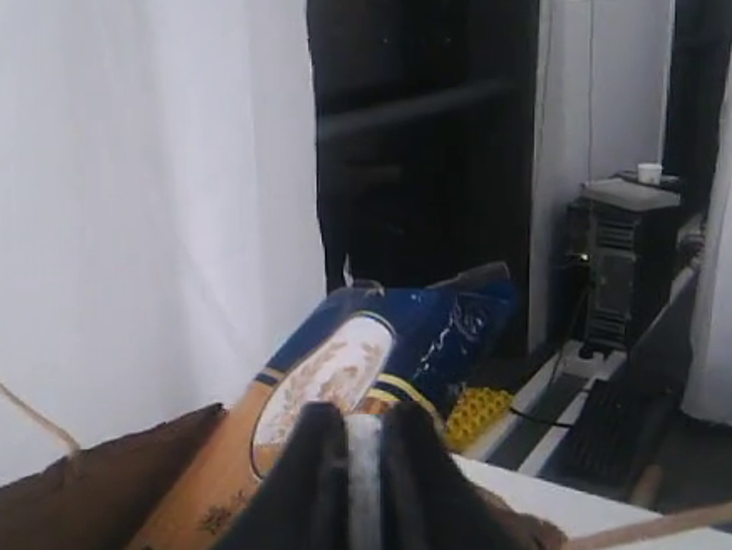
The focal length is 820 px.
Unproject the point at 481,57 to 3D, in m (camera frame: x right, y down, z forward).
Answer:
(0.308, -0.579, 2.188)

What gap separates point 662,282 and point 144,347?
2187 mm

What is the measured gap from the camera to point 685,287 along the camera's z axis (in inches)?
111.82

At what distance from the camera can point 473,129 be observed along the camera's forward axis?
228.3 cm

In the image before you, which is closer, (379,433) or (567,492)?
(379,433)

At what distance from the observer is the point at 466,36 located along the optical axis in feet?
7.177

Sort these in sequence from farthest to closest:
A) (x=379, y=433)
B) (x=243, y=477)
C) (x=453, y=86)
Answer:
1. (x=453, y=86)
2. (x=243, y=477)
3. (x=379, y=433)

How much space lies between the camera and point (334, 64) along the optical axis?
6.465 ft

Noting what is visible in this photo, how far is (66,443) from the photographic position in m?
0.629

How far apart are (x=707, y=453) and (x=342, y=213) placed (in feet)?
4.114

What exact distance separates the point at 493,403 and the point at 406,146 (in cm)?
82.0

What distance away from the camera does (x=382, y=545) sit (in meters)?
0.091

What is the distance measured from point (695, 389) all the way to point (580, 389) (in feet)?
0.935

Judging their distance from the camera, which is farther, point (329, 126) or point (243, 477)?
point (329, 126)

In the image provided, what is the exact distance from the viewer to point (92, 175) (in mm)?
613

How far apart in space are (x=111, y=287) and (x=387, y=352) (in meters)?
0.401

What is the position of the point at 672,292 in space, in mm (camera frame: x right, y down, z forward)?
(1022, 57, 2789)

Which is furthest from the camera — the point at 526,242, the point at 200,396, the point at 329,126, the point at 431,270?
the point at 431,270

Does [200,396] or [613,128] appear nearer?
[200,396]

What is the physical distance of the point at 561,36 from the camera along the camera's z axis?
7.299 feet

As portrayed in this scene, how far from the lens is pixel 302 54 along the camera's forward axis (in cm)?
76.7

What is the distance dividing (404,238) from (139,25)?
1.979m

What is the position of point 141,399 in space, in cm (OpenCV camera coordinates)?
(-18.7, 10.4, 68.9)
